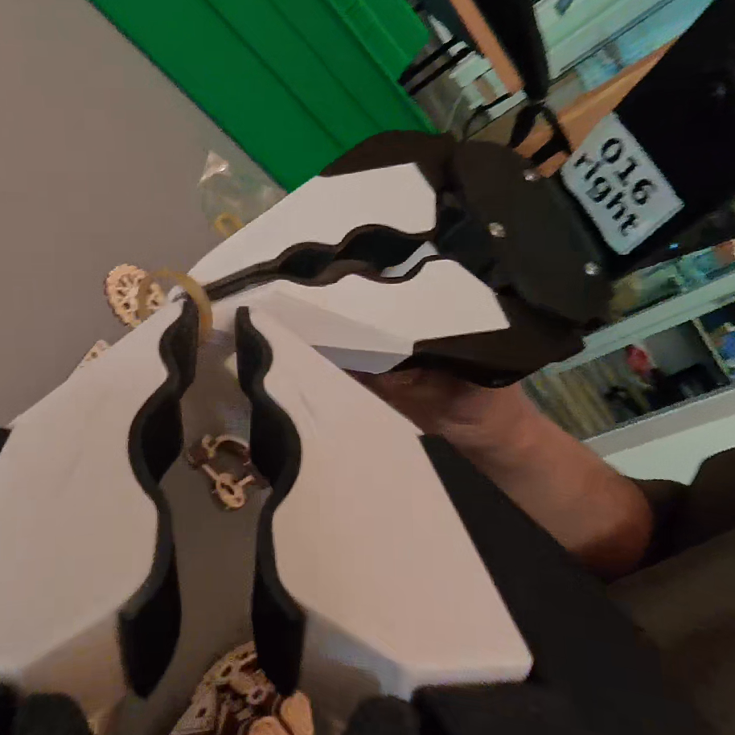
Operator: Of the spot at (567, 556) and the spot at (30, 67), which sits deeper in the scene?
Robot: the spot at (30, 67)
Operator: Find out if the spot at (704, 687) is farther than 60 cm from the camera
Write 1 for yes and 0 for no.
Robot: 0
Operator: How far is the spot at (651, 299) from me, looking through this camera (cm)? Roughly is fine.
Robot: 468 cm
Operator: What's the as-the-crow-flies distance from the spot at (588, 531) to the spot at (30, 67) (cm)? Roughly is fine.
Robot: 37 cm
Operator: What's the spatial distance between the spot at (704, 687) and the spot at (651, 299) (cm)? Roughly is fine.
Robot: 472 cm
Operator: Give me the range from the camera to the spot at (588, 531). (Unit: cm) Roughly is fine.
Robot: 38 cm
